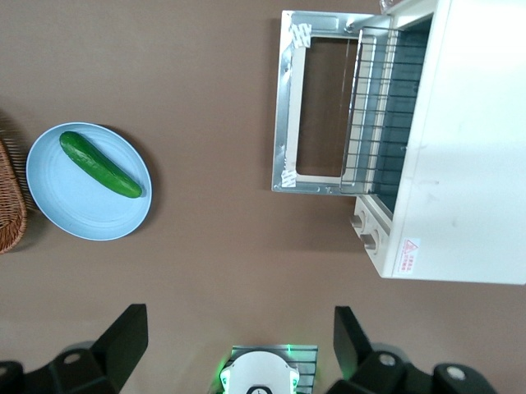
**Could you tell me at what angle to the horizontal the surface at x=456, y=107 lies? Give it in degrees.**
0

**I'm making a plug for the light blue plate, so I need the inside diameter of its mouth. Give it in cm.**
20.3

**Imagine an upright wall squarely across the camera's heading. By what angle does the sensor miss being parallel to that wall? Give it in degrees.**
70

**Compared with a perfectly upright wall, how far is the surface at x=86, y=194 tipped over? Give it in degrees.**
89

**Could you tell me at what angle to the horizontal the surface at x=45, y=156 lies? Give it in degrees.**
27

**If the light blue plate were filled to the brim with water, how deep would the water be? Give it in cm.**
1.9

